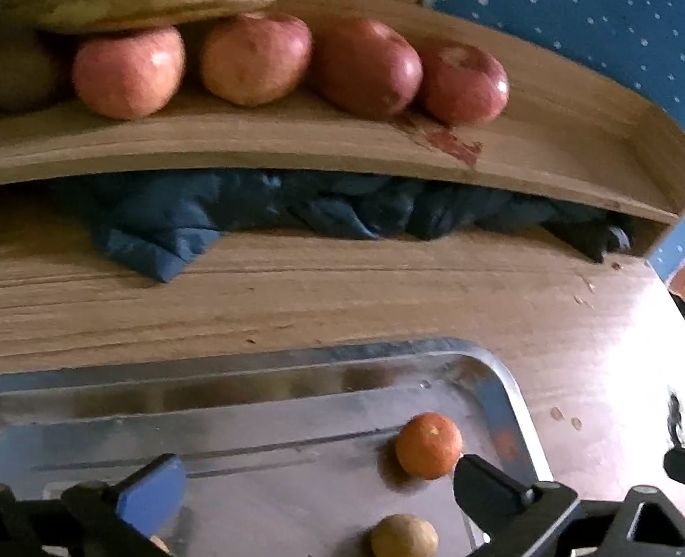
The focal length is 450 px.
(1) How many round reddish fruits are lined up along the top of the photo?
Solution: Four.
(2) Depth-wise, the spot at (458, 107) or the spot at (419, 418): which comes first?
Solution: the spot at (419, 418)
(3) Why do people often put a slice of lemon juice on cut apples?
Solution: The acid in lemon juice slows the browning of the cut flesh.
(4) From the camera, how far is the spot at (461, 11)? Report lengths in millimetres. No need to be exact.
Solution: approximately 304 millimeters
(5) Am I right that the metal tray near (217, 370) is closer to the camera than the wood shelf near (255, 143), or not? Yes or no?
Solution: yes
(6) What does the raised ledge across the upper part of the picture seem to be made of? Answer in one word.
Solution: Wood
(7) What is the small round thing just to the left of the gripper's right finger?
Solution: It is a small orange fruit or ball that looks like a little tangerine.
